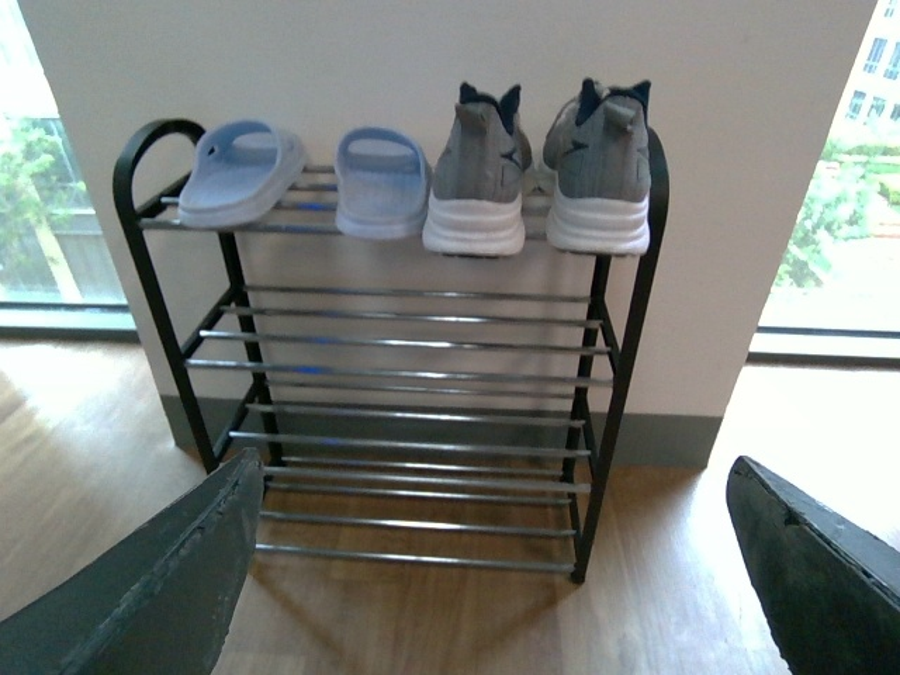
tool tip to the grey sneakers at (477, 183) (cm):
40.3
